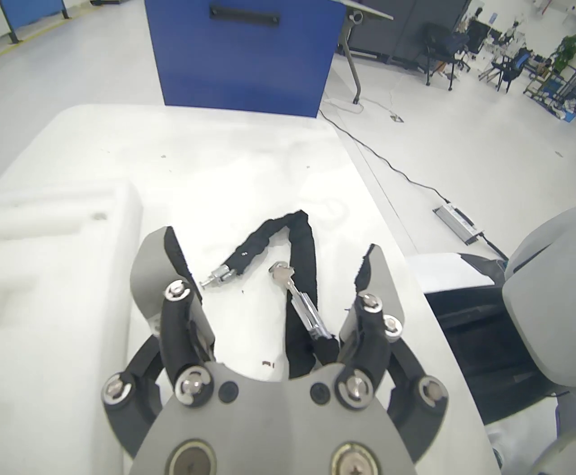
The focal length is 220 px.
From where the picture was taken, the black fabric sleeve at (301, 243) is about 27 centimeters away.
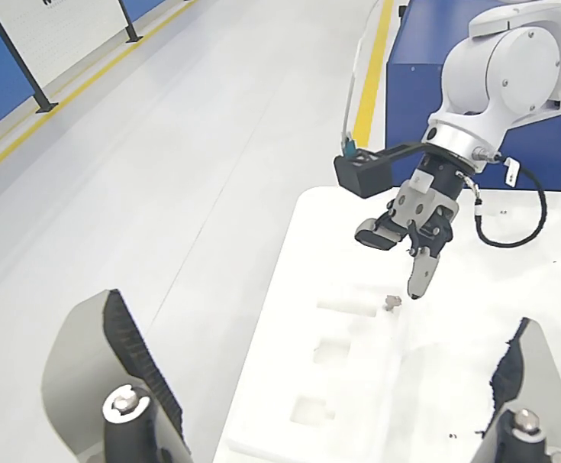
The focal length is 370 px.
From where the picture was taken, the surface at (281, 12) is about 406 centimeters away.
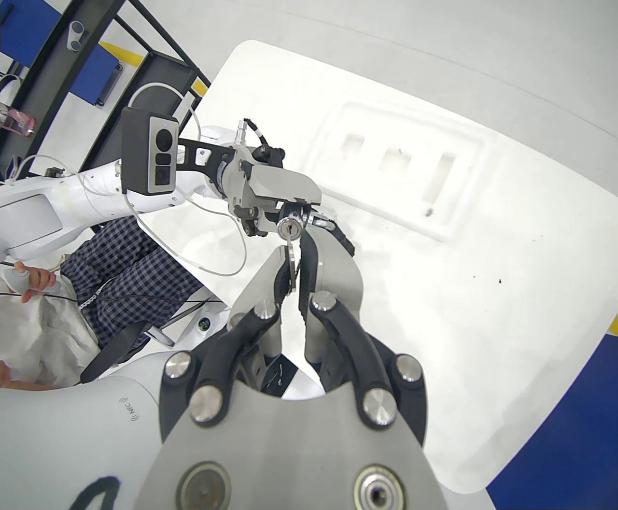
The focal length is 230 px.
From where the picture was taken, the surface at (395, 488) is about 4 centimeters away.
